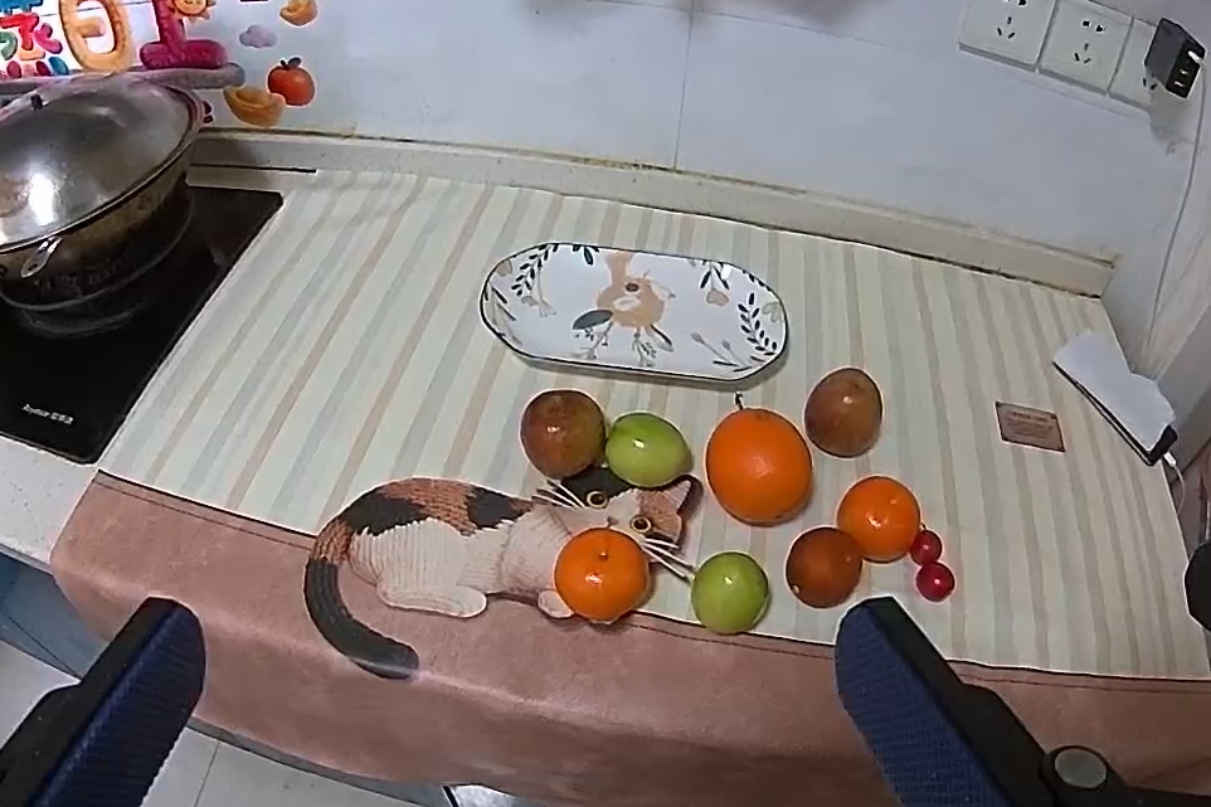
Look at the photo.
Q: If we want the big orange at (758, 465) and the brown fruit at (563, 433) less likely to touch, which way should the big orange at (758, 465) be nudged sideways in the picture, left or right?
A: Right.
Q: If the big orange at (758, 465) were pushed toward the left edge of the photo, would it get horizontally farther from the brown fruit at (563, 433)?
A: No.
